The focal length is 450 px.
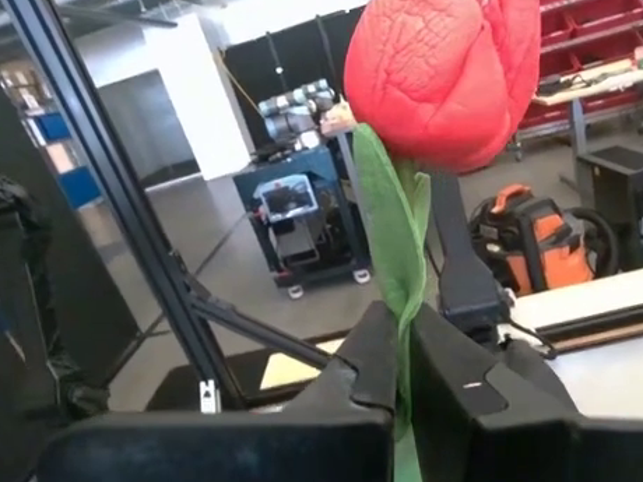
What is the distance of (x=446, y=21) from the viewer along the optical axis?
0.264ft

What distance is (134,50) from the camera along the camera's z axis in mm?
4834

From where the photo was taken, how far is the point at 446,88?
82mm

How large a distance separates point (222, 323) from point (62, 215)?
2.643m

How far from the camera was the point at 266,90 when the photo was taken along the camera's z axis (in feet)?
15.470

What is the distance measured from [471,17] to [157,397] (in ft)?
8.351

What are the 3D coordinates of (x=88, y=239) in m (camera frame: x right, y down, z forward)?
(-1.464, -0.009, 2.990)

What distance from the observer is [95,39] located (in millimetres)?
4848

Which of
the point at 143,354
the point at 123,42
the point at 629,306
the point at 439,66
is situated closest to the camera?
the point at 439,66

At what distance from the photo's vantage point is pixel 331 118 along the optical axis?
272.3 cm

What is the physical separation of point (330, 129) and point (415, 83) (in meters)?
2.569

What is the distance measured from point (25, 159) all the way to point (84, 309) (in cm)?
90.0

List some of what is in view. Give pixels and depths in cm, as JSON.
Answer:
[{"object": "red tulip", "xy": [442, 64], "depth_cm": 8.1}]

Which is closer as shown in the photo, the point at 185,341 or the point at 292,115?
the point at 185,341

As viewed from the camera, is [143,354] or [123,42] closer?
[143,354]

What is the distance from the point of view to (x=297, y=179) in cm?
255.3

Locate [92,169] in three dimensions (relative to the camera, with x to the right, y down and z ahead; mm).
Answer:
(-256, -81, 533)

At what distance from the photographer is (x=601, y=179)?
2.012 metres
